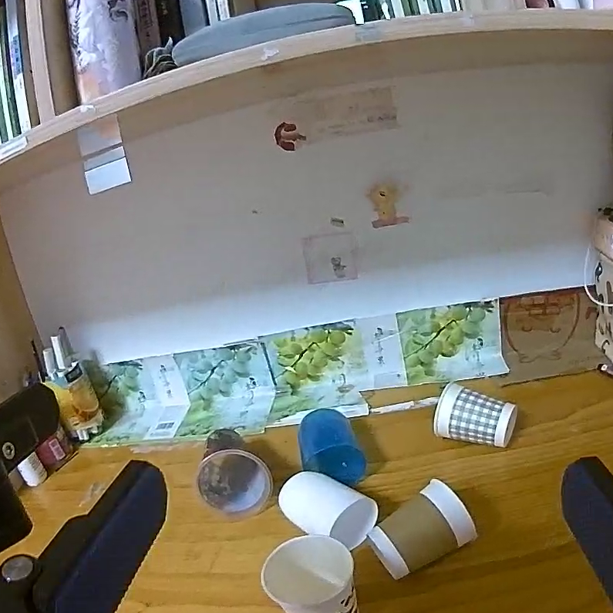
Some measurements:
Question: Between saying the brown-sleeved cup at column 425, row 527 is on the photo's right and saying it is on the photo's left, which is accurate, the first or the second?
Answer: the first

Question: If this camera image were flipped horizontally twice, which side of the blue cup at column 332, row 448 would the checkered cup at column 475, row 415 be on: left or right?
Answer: right

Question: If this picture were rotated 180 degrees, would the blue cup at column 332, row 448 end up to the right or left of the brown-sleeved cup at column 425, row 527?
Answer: right

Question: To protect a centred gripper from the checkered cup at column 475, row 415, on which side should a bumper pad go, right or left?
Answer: right

